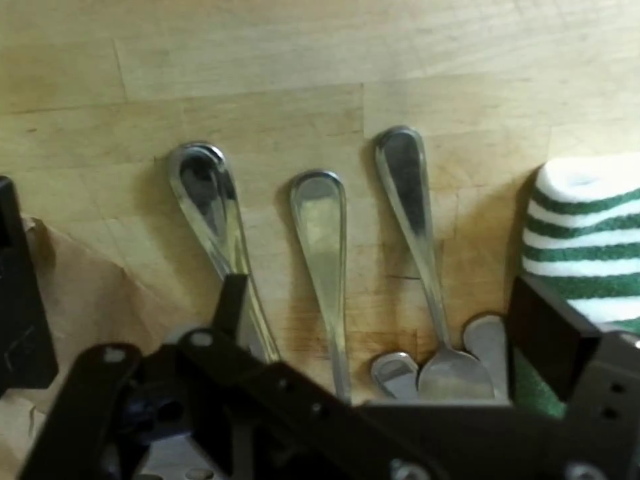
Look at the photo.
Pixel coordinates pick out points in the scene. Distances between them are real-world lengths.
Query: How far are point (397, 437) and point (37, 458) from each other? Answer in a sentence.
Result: The vector from point (397, 437) to point (37, 458) has a length of 5.8 cm.
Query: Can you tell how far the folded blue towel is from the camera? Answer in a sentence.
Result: No folded blue towel in view, so I can't say.
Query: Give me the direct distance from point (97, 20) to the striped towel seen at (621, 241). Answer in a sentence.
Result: In the real scene, point (97, 20) and the striped towel seen at (621, 241) are separated by 21.6 cm, point to point.
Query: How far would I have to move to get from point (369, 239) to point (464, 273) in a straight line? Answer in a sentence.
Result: From point (369, 239) to point (464, 273) it is 4.7 cm.
